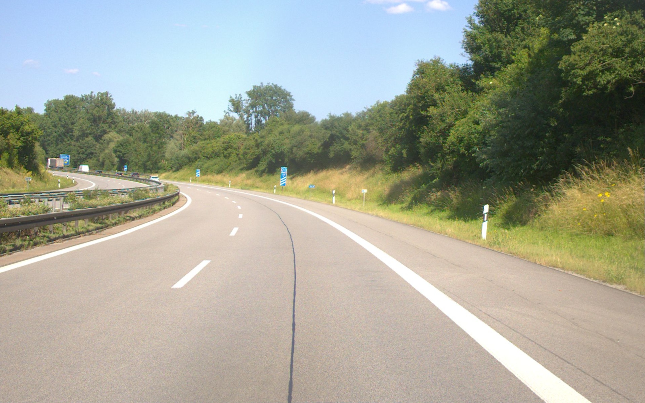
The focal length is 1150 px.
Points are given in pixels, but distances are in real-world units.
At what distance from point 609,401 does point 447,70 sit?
201 ft

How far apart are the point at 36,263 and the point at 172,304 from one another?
8.24 metres

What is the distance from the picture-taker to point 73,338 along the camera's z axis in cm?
1151

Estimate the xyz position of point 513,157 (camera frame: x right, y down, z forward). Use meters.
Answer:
(7.69, -1.58, 45.89)

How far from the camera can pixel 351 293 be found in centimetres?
1598

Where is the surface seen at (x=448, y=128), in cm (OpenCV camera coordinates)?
(667, -355, 5978)

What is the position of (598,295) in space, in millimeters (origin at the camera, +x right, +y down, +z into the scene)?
(3780, 1329, 15638)

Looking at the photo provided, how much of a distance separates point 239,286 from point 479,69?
50154 mm

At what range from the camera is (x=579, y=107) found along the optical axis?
46618 millimetres

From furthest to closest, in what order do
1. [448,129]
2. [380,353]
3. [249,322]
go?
[448,129]
[249,322]
[380,353]

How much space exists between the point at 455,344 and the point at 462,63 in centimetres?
5914

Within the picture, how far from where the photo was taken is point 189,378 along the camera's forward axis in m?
9.12

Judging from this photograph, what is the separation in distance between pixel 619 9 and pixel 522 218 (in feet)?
27.8

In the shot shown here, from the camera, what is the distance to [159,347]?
1073cm

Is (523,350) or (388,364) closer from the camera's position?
(388,364)

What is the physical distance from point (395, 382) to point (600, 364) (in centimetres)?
201

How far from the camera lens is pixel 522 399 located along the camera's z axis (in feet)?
26.8

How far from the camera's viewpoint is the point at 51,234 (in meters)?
29.8

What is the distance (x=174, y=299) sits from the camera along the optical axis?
15.3 meters

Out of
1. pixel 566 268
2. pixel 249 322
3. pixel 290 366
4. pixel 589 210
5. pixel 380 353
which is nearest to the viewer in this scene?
pixel 290 366

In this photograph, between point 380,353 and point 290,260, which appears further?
point 290,260

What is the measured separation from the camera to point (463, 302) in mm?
14683

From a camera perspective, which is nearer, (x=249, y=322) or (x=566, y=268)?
(x=249, y=322)
